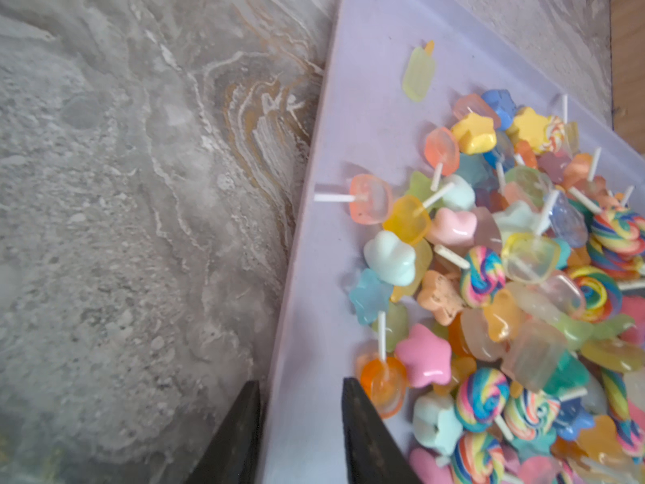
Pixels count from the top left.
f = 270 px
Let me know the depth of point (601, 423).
By my estimate, point (601, 423) is 14.3 centimeters from the camera.

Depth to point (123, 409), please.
By my estimate, point (123, 409) is 8.2 centimeters from the camera.

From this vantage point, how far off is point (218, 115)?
By my estimate, point (218, 115) is 10.3 centimeters from the camera.

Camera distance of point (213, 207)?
From where the picture was taken, point (213, 207) is about 9.9 centimeters away.

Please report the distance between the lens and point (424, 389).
Relative to the camera, point (424, 389) sits at a depth of 13.5 centimeters.

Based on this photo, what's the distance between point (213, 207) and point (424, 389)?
The vector from point (213, 207) to point (424, 389) has a length of 12.4 centimeters.

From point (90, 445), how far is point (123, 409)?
The Euclidean distance from point (90, 445) to point (123, 409) measures 1.2 centimeters.

